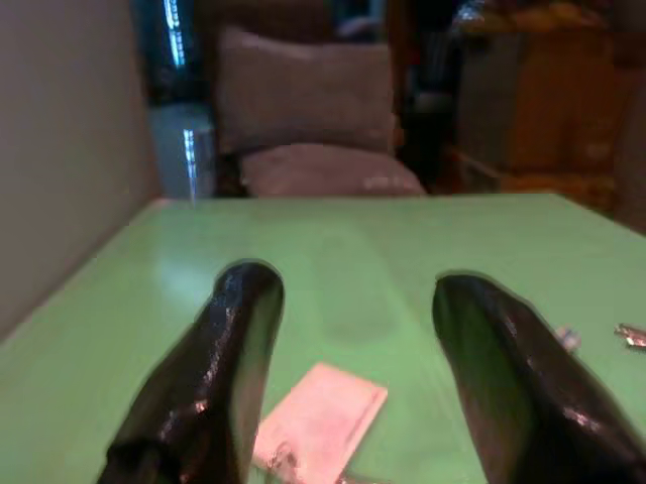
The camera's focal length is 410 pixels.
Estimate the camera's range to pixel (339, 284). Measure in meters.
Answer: 0.405 meters or so.
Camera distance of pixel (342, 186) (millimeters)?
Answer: I'd say 886 millimeters.
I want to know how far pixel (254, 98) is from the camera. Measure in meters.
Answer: The camera is 0.865 meters from pixel (254, 98).
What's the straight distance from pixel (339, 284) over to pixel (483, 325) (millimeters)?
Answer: Somewhere around 329 millimeters.
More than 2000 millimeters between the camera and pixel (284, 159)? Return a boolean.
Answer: False
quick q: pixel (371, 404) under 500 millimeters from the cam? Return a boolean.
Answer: True
